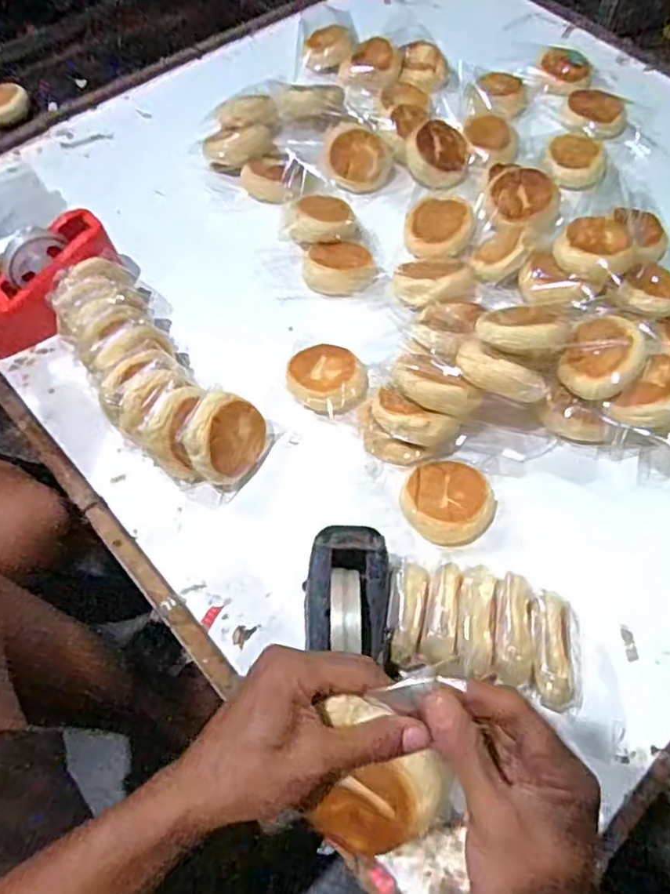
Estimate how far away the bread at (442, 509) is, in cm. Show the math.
Opposite edges: (399, 503), (496, 503)
Actual span ≈ 10.6 cm
Span in the image = 496 - 399 = 97 px
Focal length ≈ 620 px
Distance from the camera = focal length × actual span / span in the image = 620 × 10.6 / 97 = 67.8 cm
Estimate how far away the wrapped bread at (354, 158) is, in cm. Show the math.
Opposite edges: (355, 123), (355, 194)
Actual span ≈ 10.7 cm
Span in the image = 194 - 123 = 71 px
Distance from the camera = focal length × actual span / span in the image = 620 × 10.7 / 71 = 93.4 cm
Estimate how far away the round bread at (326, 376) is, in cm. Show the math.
Opposite edges: (286, 380), (368, 380)
Actual span ≈ 10.0 cm
Span in the image = 368 - 286 = 82 px
Distance from the camera = focal length × actual span / span in the image = 620 × 10.0 / 82 = 75.6 cm
